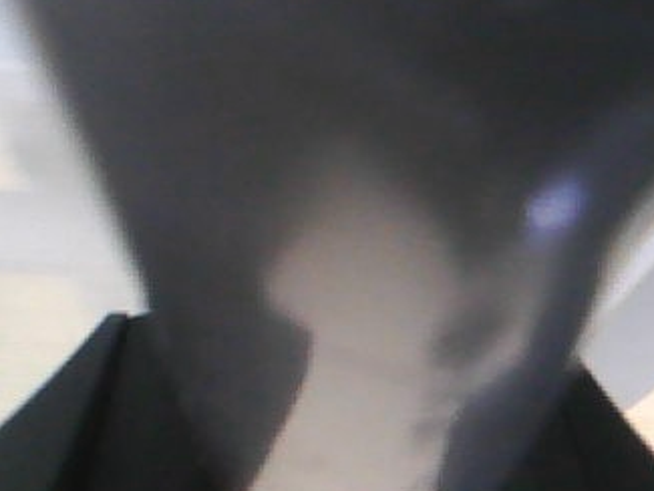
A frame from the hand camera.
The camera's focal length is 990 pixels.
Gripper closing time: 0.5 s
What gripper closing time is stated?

The stated gripper closing time is 0.5 s.

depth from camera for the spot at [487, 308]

9.8 centimetres.

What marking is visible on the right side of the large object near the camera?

There is a small, blurred, bright spot that looks like a reflection or a light.

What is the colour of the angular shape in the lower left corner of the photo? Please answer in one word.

Black

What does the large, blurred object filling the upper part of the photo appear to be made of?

Its material cannot be determined with confidence because the object is too blurred, although its smooth look may suggest plastic.

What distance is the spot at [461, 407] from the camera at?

8.4 centimetres.

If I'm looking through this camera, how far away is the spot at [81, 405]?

9.2 centimetres.

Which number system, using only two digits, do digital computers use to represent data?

The binary system

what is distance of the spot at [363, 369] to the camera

8.3 centimetres.

